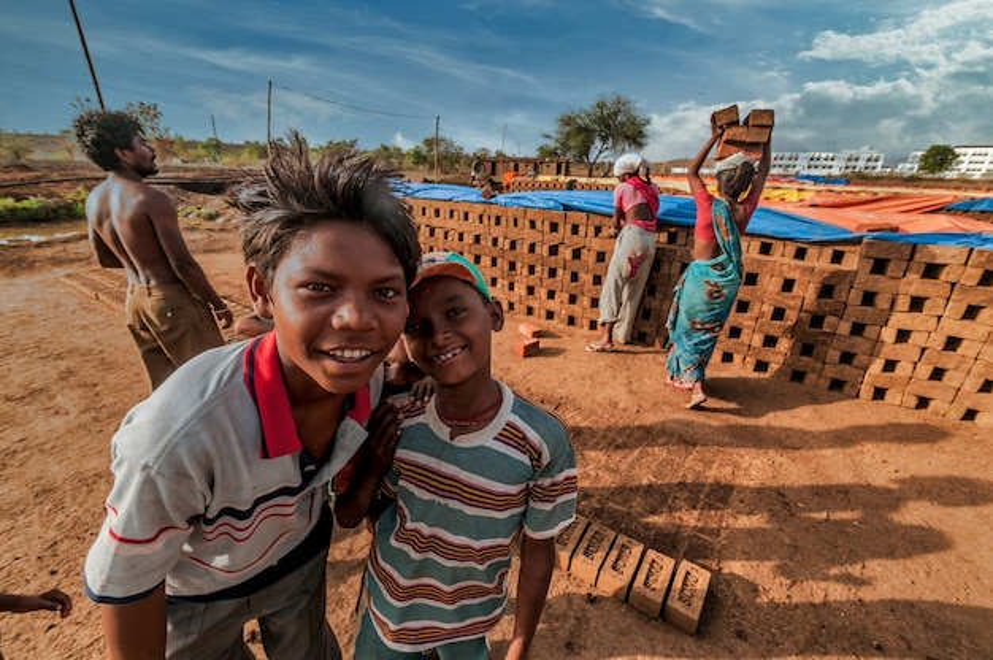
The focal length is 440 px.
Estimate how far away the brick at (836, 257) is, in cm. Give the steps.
Endpoints: (819, 254), (859, 258)
Real size ≈ 37.4 cm
Size in the image = √((859 - 819)² + (258 - 254)²) = 40 px
Depth = focal length · real size / size in the image = 440 · 37.4 / 40 = 411.4 cm
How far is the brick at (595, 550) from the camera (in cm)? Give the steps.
Endpoints: (603, 526), (579, 582)
Real size ≈ 33.4 cm
Size in the image = √((603 - 579)² + (582 - 526)²) = 61 px
Depth = focal length · real size / size in the image = 440 · 33.4 / 61 = 240.9 cm
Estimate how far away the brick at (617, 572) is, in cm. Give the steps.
Endpoints: (631, 538), (608, 597)
Real size ≈ 33.2 cm
Size in the image = √((631 - 608)² + (597 - 538)²) = 63 px
Depth = focal length · real size / size in the image = 440 · 33.2 / 63 = 231.9 cm
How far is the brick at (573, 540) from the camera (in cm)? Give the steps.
Endpoints: (582, 515), (558, 568)
Real size ≈ 32.7 cm
Size in the image = √((582 - 558)² + (568 - 515)²) = 58 px
Depth = focal length · real size / size in the image = 440 · 32.7 / 58 = 248.1 cm
